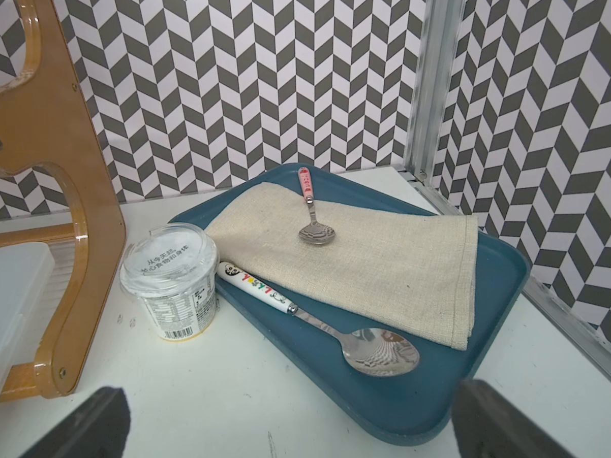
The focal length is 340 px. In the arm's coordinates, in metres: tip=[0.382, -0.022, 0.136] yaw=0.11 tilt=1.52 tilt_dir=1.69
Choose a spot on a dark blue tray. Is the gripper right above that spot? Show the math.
Dark blue tray: pixel (400, 407)
Spot straight below the gripper: below the image
Gap right in the image ≈ 0.074 m
Gap up in the image ≈ 0.064 m
Image right, in the arm's axes = (cos(yaw), sin(yaw)) = (cos(0.11), sin(0.11)) = (0.994, 0.110)
Image up, in the arm's axes = (-sin(yaw), cos(yaw)) = (-0.110, 0.994)
Move = gap right × image right + gap up × image up = 0.074 × (0.994, 0.110) + 0.064 × (-0.110, 0.994) = (0.067, 0.072) m
New position = tip + move = (0.382, -0.022) + (0.067, 0.072) = (0.449, 0.050) m
Length of the move = √(0.067² + 0.072²) = 0.098 m
Lined up (within 0.02 m)? 0.098 ≥ 0.02, so no
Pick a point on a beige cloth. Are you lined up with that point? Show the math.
Beige cloth: pixel (393, 269)
Spot straight below the gripper: below the image
Gap right in the image ≈ 0.101 m
Gap up in the image ≈ 0.163 m
Image right, in the arm's axes = (cos(yaw), sin(yaw)) = (cos(0.11), sin(0.11)) = (0.994, 0.110)
Image up, in the arm's axes = (-sin(yaw), cos(yaw)) = (-0.110, 0.994)
Move = gap right × image right + gap up × image up = 0.101 × (0.994, 0.110) + 0.163 × (-0.110, 0.994) = (0.082, 0.173) m
New position = tip + move = (0.382, -0.022) + (0.082, 0.173) = (0.464, 0.151) m
Length of the move = √(0.082² + 0.173²) = 0.191 m
Lined up (within 0.02 m)? 0.191 ≥ 0.02, so no
